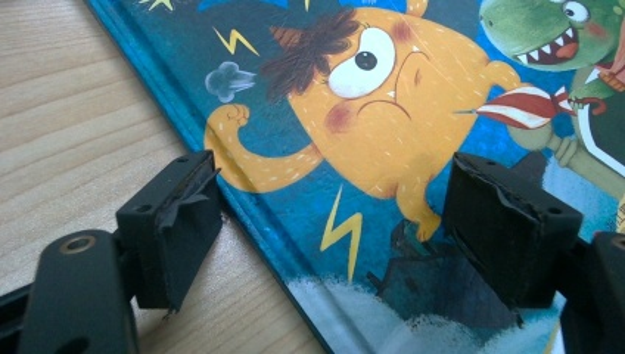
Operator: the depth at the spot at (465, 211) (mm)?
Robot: Approximately 86 millimetres.
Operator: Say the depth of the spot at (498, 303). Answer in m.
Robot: Roughly 0.092 metres.
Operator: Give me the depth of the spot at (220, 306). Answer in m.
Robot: Around 0.089 metres.
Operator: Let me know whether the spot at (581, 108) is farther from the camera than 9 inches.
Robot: Nope
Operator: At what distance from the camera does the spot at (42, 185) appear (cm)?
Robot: Close to 9.0 centimetres.
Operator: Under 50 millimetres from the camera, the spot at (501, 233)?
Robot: Nope
